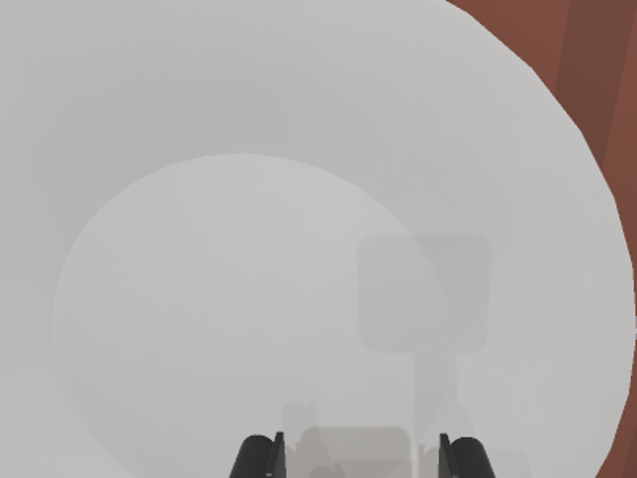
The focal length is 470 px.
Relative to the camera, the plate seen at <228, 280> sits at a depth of 159 mm.
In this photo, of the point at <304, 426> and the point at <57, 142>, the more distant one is the point at <304, 426>.
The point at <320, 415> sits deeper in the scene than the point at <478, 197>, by 28 mm.
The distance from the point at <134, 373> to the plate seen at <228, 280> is 51 mm.
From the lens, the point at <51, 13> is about 128 mm away.
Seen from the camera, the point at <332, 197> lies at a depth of 151 mm.
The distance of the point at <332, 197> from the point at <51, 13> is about 88 mm.
